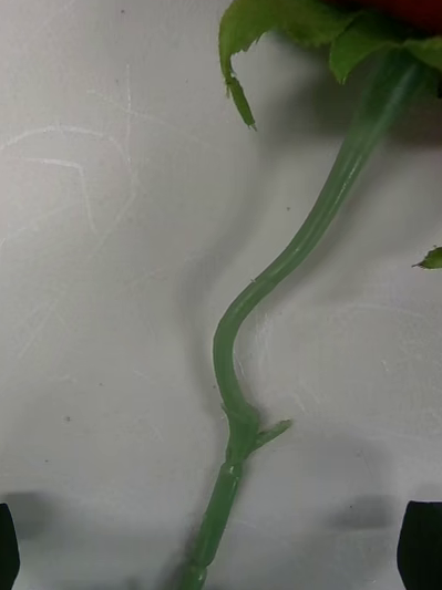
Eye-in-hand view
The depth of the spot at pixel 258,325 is 10 cm.
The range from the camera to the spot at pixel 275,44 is 9 cm.
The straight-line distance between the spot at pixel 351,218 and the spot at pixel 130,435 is 7 cm.
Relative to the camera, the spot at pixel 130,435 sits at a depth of 10 cm.
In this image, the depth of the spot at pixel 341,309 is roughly 10 cm.
